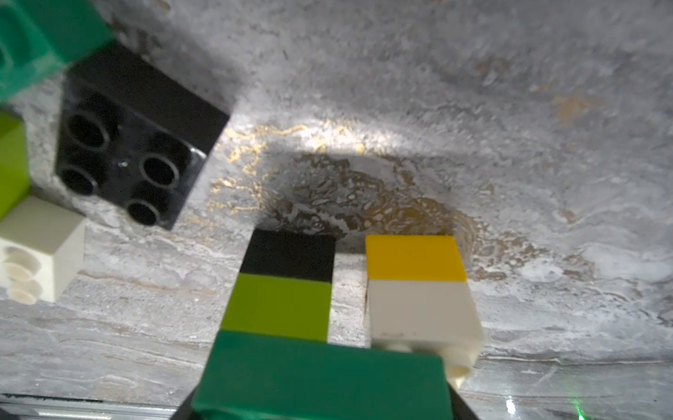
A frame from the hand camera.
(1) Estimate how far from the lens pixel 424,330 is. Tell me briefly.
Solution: Estimated at 8.3 cm.
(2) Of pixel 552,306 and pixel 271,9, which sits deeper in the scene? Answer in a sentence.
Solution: Pixel 552,306 is further away.
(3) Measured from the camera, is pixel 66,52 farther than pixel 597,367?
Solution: No
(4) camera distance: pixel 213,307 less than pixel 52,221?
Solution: No
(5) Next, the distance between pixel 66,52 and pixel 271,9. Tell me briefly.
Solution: approx 4.2 cm
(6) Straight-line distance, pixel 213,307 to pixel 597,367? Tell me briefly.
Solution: Estimated: 19.9 cm.
